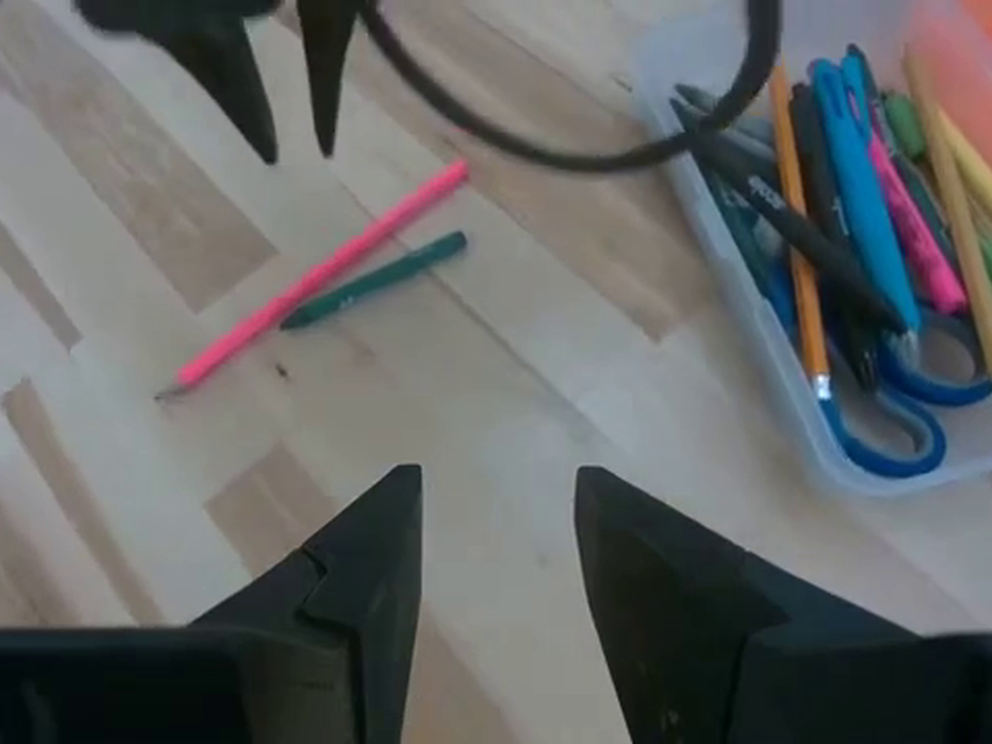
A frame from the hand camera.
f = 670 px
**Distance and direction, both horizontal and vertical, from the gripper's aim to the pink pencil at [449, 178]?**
1 centimeter to the left / 3 centimeters up

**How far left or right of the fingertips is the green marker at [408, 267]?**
2 centimeters to the left

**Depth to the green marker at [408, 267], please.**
29 centimeters

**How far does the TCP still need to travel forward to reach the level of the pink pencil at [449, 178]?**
23 centimeters

